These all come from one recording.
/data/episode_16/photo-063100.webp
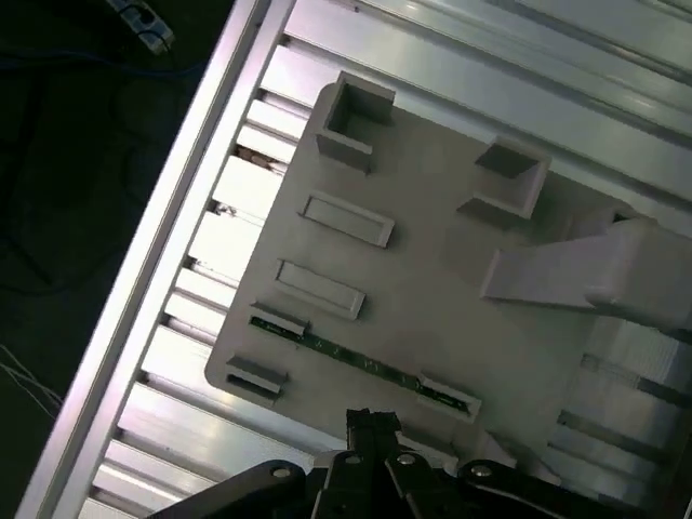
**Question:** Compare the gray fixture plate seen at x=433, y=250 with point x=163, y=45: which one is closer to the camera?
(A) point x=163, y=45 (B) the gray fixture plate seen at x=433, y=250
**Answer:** B

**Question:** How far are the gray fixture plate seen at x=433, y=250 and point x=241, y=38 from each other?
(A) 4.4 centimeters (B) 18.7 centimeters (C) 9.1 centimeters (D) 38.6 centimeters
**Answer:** B

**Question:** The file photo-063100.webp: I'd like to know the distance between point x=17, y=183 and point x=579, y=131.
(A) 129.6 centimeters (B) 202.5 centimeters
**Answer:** A

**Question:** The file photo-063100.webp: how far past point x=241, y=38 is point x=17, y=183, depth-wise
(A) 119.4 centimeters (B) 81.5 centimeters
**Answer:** B

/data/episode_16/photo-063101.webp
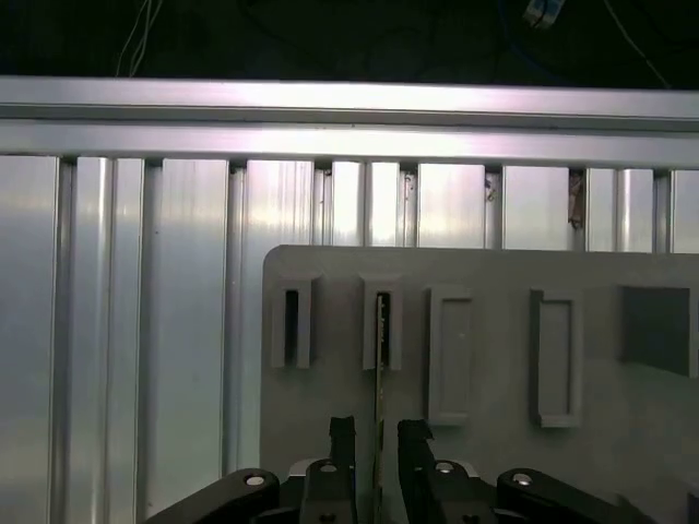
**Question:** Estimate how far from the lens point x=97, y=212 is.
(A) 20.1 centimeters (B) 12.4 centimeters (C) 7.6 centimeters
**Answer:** A

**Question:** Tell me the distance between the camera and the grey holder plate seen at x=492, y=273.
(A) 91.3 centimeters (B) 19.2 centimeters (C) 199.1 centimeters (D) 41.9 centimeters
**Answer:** B

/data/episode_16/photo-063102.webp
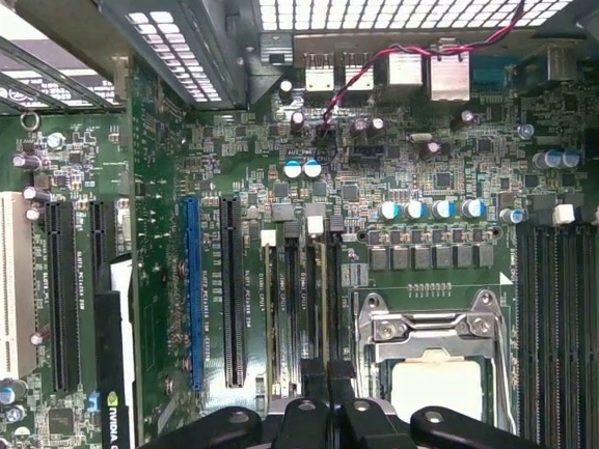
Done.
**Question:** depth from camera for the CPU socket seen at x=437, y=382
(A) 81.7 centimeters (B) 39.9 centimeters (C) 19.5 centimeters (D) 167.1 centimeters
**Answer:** C

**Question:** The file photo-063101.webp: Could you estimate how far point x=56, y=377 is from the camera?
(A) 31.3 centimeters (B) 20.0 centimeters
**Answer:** B

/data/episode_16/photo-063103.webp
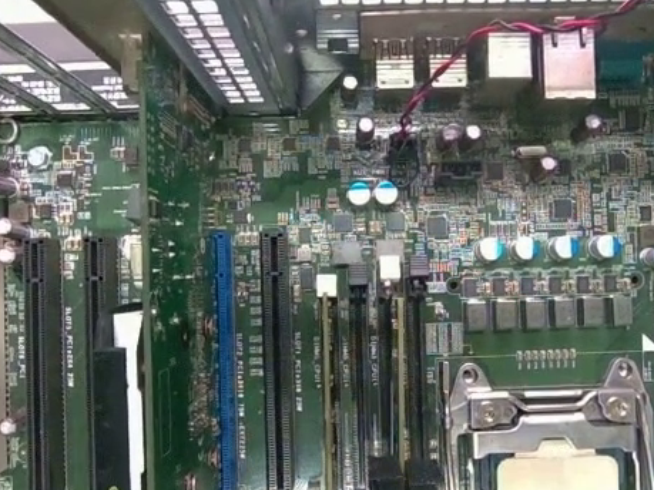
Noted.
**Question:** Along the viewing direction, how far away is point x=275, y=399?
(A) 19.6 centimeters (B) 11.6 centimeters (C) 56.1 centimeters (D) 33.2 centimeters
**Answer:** A

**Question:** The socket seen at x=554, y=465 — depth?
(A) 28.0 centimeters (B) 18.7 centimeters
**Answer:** B

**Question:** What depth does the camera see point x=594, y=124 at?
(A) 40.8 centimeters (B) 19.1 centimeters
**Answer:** B

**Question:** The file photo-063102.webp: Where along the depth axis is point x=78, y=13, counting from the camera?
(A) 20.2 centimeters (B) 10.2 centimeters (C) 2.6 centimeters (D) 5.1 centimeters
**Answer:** B

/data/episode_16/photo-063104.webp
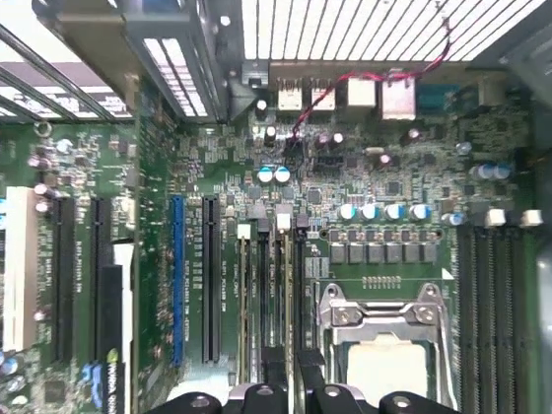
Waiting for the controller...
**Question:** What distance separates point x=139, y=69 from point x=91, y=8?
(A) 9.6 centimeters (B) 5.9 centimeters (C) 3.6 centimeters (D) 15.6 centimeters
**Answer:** C

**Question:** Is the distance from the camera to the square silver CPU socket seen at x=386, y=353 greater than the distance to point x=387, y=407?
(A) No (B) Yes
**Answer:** B

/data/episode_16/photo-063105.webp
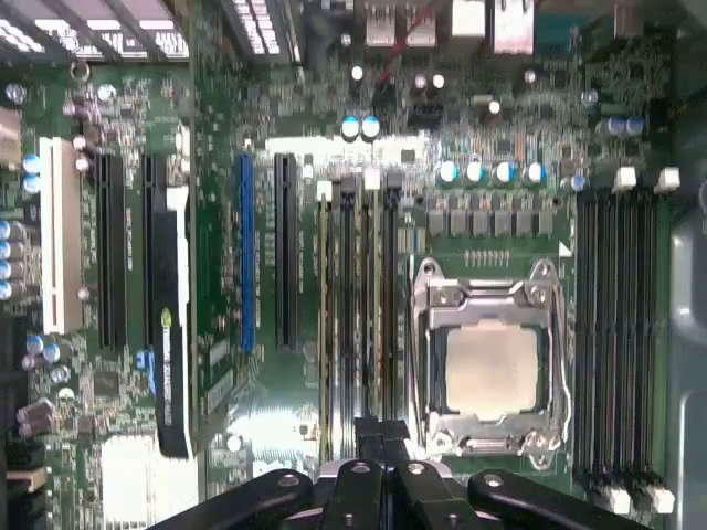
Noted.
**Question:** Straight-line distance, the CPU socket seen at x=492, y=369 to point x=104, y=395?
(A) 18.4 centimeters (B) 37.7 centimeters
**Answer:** A

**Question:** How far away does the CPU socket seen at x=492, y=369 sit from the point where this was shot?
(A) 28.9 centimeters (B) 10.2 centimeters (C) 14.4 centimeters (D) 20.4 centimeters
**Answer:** D

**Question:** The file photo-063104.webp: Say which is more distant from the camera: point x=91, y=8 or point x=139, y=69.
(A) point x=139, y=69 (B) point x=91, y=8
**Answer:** A

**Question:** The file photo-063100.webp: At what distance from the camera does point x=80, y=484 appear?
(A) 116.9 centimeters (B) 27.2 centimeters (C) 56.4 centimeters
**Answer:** B

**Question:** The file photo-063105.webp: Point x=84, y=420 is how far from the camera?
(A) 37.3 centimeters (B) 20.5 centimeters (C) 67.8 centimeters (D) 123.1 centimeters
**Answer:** B

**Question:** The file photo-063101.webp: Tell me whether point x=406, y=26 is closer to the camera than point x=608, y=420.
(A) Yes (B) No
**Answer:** B

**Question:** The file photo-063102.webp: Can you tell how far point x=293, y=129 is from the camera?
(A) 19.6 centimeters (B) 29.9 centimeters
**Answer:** A

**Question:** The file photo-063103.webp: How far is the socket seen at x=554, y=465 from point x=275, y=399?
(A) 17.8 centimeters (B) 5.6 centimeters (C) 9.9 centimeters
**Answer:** C

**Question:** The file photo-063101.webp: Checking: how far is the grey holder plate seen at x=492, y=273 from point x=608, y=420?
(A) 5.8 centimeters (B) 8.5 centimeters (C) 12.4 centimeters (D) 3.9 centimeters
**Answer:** B

